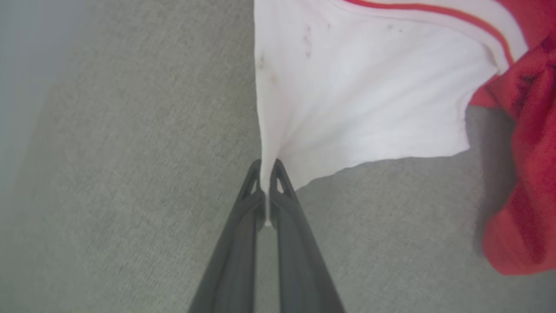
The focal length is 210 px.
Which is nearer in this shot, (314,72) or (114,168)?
(314,72)

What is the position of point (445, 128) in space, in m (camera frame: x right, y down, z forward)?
(0.110, -0.014, 0.136)

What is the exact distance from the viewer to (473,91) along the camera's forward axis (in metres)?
0.130

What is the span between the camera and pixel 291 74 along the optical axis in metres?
0.124

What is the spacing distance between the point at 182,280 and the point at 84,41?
0.211 metres

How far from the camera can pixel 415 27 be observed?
131 millimetres

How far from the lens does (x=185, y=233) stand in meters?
0.154

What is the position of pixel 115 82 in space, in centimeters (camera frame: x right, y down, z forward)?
(-12.7, -5.3, 16.3)

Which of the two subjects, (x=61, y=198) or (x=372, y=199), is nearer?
(x=372, y=199)

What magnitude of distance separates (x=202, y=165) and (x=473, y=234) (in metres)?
0.197

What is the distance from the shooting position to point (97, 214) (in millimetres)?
165

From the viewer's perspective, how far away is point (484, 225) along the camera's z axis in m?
0.142

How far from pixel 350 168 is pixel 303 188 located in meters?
0.034

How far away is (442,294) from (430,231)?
0.050m

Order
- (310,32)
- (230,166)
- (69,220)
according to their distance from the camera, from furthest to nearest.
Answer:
(69,220), (230,166), (310,32)

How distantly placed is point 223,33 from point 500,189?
223 millimetres

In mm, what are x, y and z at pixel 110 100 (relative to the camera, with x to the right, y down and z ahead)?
(-131, -39, 163)

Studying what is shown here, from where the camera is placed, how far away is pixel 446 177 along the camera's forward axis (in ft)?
0.458

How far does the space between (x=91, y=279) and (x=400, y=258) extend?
24.2 cm

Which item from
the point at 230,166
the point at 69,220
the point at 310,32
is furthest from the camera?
the point at 69,220

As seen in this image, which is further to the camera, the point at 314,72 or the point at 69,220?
the point at 69,220

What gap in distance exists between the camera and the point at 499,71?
0.123 meters

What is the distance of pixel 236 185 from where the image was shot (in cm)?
14.9
